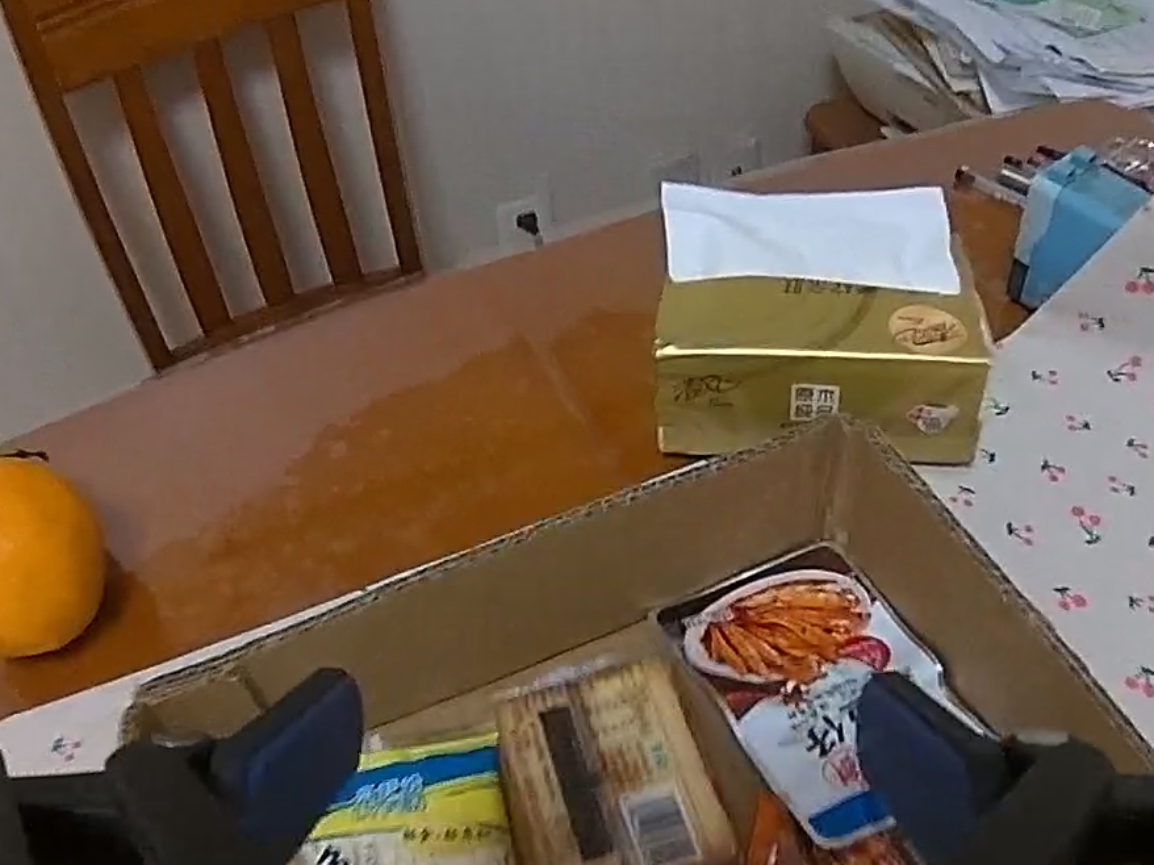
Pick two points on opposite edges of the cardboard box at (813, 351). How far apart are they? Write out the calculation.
Real size ≈ 12.9 cm
Opposite edges: (653, 351), (991, 351)
Size in the image = 991 - 653 = 338 px
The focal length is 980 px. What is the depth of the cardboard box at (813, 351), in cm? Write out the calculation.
Depth = focal length · real size / size in the image = 980 · 12.9 / 338 = 37.4 cm
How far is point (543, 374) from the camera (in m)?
0.453
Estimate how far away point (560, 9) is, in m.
1.084
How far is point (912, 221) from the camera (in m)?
0.406
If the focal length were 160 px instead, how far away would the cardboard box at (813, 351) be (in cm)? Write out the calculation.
Depth = focal length · real size / size in the image = 160 · 12.9 / 338 = 6.1 cm
